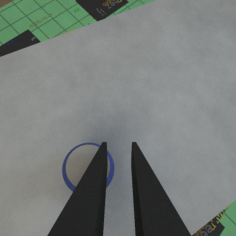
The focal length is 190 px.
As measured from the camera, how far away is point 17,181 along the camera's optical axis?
0.225 meters

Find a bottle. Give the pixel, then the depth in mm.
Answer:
[81, 163], 127 mm

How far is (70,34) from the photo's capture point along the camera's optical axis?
298 millimetres

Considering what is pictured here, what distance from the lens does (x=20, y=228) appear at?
21.2 centimetres

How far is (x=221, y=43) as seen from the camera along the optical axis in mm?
336

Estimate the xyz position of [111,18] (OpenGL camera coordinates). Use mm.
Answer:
(-11, 171, -318)

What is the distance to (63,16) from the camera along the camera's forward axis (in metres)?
0.307

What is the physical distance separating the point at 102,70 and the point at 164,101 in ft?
0.349

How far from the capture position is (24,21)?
0.294 metres

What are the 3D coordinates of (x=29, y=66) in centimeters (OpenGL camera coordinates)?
(-13.1, 7.6, -27.1)

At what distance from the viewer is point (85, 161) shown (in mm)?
128

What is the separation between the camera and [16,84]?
0.260 m
